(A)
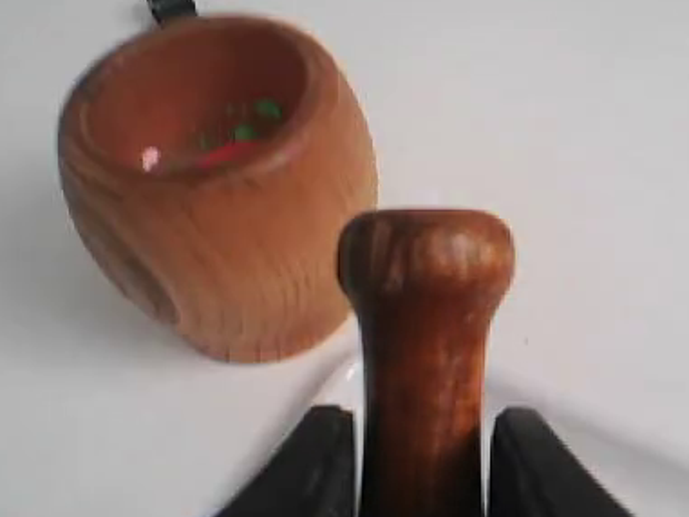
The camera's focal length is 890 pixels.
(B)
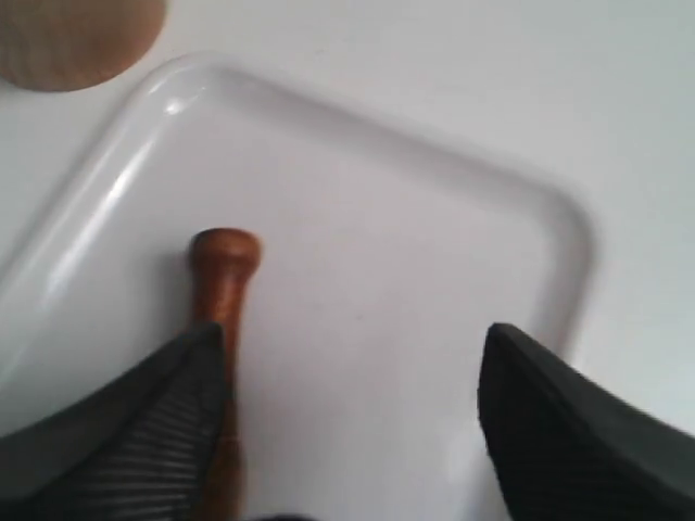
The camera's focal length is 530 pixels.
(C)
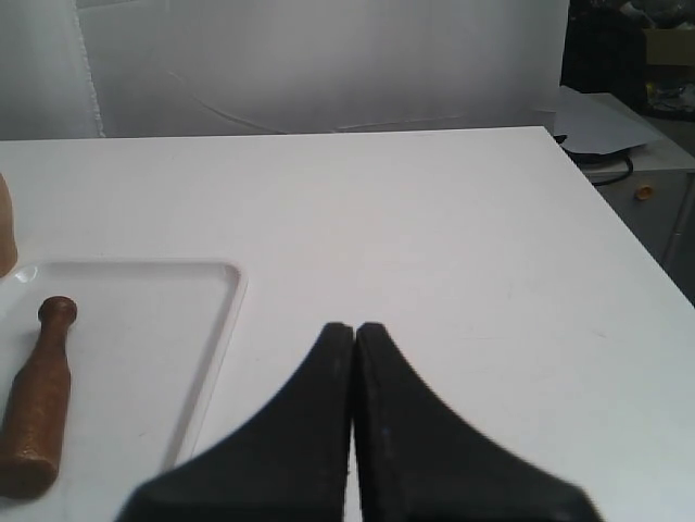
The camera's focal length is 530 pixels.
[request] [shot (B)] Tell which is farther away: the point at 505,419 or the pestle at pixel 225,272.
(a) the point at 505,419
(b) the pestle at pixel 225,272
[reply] b
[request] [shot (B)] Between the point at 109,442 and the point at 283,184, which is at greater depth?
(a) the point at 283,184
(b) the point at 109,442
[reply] a
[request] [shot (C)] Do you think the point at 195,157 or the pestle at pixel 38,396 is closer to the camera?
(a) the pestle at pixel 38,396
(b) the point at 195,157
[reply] a
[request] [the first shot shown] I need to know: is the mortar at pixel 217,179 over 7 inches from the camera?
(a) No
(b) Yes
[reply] b
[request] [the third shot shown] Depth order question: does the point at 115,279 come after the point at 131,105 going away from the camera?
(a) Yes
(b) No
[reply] b
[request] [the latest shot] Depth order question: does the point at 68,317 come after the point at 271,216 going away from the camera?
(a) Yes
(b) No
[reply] b
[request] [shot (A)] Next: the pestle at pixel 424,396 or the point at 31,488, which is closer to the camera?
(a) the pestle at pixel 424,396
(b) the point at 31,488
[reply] a
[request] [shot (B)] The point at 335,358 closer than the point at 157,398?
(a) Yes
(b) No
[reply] b
